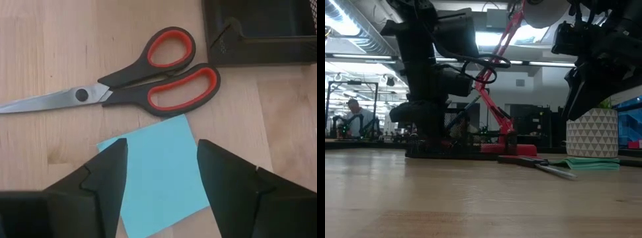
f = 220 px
> Is the scissors seen at (122, 79) less than 5 inches from where the fingers end? True or false?
true
